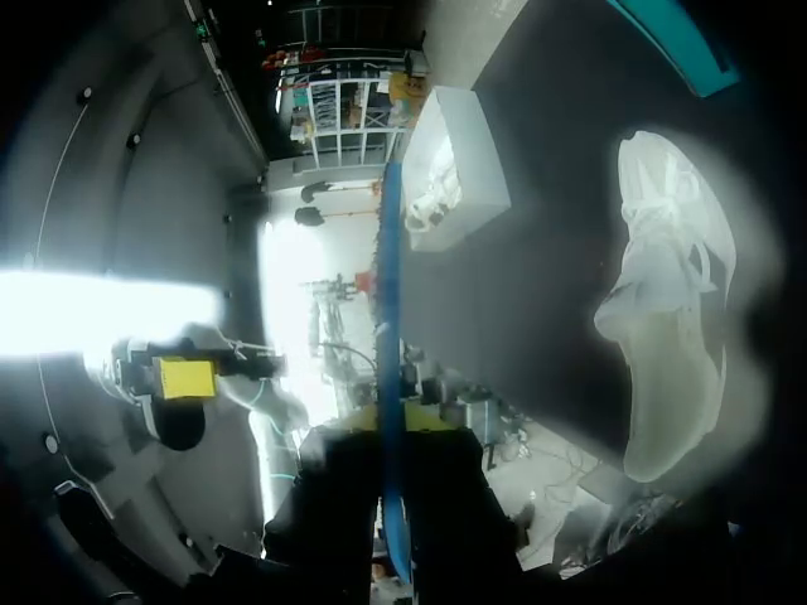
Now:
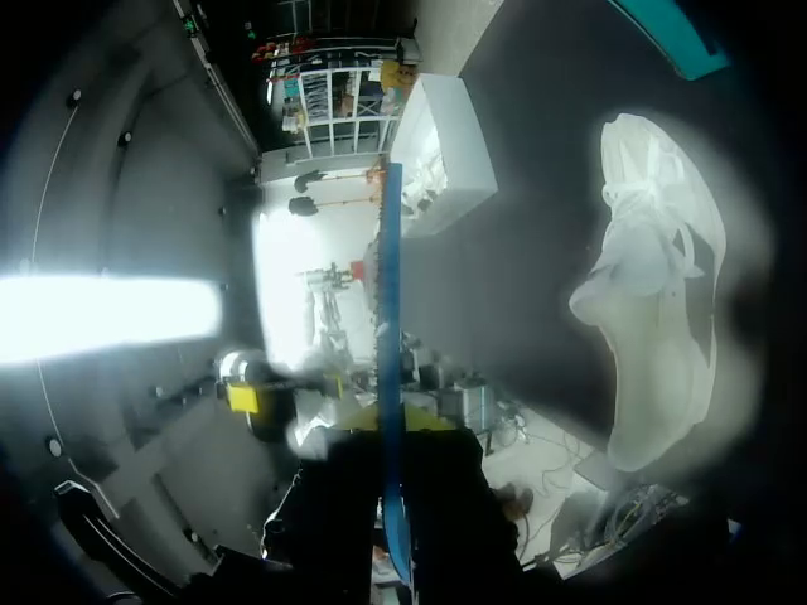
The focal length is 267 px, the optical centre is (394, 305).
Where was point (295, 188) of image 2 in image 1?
[302, 198]
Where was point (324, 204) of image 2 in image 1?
[330, 215]
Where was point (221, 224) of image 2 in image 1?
[226, 232]
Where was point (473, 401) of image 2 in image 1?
[476, 415]
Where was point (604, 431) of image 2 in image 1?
[618, 443]
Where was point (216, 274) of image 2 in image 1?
[220, 281]
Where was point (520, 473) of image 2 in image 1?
[522, 487]
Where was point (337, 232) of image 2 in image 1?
[342, 243]
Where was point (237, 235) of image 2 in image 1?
[242, 243]
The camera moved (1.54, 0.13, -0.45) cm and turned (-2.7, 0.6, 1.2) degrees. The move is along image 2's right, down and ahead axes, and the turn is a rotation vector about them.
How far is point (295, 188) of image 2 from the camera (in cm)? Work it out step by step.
Same point in image 1: (302, 198)
Lens distortion: too large to triangulate
Depth by eye ≈ 446.4 cm
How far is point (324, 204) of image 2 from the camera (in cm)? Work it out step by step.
Same point in image 1: (330, 215)
Lens distortion: small
Without the rotation = (330, 215) rotated by (2.7, -0.6, -1.2) degrees = (324, 202)
Disparity in y = 202 - 204 = -2 px, too small to triangulate
Depth by eye ≈ 460.0 cm
